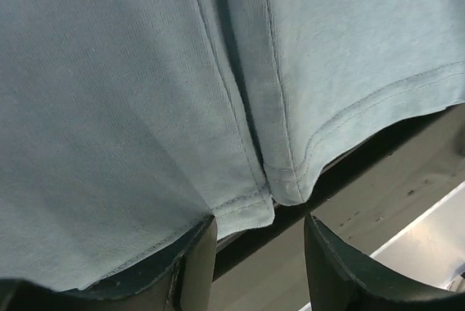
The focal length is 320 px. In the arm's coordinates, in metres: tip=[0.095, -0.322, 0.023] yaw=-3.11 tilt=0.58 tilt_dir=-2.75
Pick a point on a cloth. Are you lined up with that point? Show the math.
Cloth: pixel (155, 107)
Where the gripper would land: (251, 216)
Gap right in the image ≈ -0.030 m
Gap up in the image ≈ 0.061 m
Image right, in the arm's axes = (cos(yaw), sin(yaw)) = (cos(-3.11), sin(-3.11)) = (-1.000, -0.032)
Image up, in the arm's axes = (-sin(yaw), cos(yaw)) = (0.032, -1.000)
Move = gap right × image right + gap up × image up = -0.030 × (-1.000, -0.032) + 0.061 × (0.032, -1.000) = (0.032, -0.060) m
New position = tip + move = (0.095, -0.322) + (0.032, -0.060) = (0.127, -0.382) m
Length of the move = √(0.032² + (-0.060)²) = 0.068 m
Lined up (within 0.02 m)? 0.068 ≥ 0.02, so no
